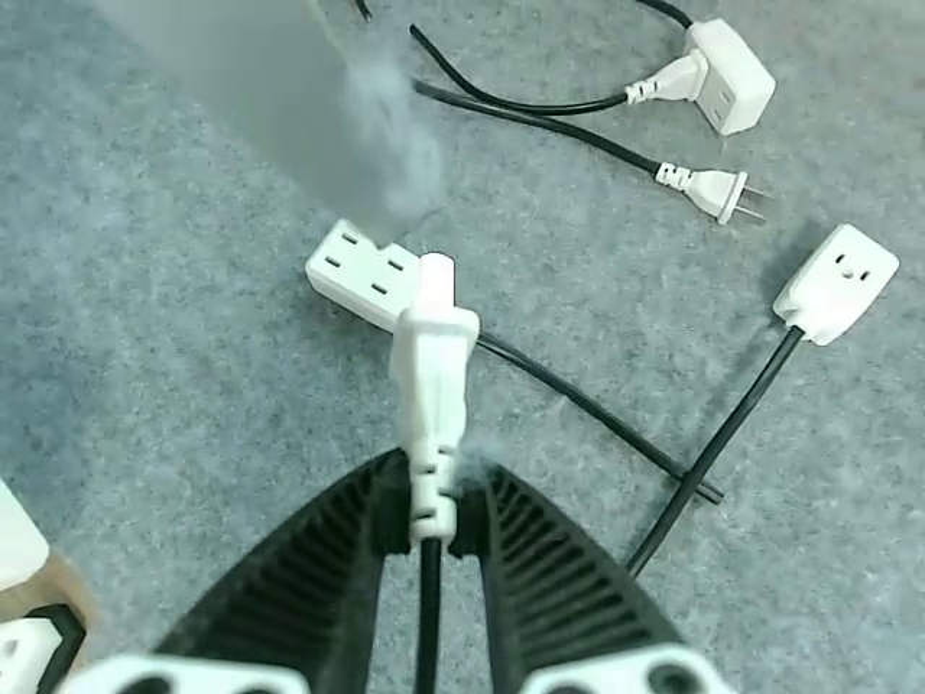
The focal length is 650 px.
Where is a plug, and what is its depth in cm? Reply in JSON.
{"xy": [836, 285], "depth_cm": 26.5}
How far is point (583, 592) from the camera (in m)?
0.09
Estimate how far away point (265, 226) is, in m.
0.28
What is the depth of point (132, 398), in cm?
25.0
